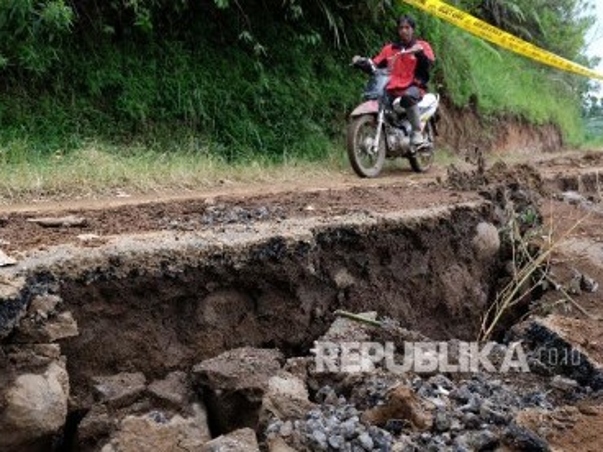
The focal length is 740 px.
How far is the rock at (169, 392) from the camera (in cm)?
256.8
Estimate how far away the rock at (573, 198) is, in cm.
643.8
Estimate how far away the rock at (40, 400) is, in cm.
228.3
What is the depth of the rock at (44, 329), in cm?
238.9
